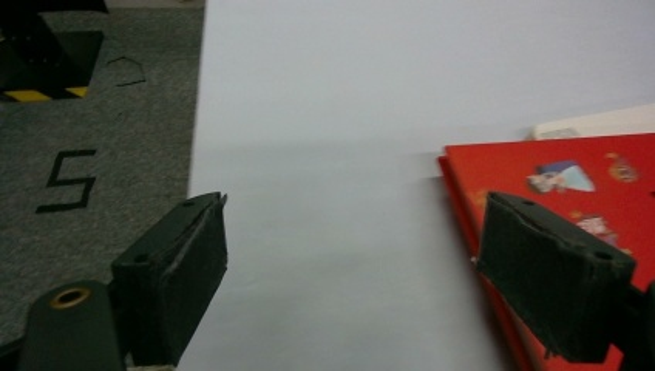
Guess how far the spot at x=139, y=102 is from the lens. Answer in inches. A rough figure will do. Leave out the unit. 40
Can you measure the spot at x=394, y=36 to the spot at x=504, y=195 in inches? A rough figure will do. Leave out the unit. 7
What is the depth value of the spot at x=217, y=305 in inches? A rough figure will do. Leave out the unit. 5
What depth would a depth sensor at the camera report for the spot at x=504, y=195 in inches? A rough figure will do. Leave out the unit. 3
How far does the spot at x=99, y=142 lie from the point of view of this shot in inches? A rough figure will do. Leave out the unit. 36
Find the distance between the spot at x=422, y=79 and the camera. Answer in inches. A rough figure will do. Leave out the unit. 8
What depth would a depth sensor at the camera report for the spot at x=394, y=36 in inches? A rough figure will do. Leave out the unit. 9
